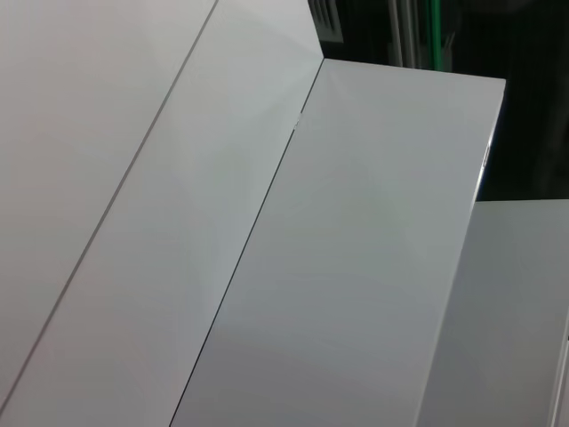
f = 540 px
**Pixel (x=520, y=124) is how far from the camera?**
4212 mm

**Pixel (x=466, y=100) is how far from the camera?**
1101 mm

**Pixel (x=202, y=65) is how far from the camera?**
815 mm

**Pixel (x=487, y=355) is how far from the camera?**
1419 mm

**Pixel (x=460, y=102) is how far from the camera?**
1102 mm

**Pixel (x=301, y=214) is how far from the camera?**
1048 mm

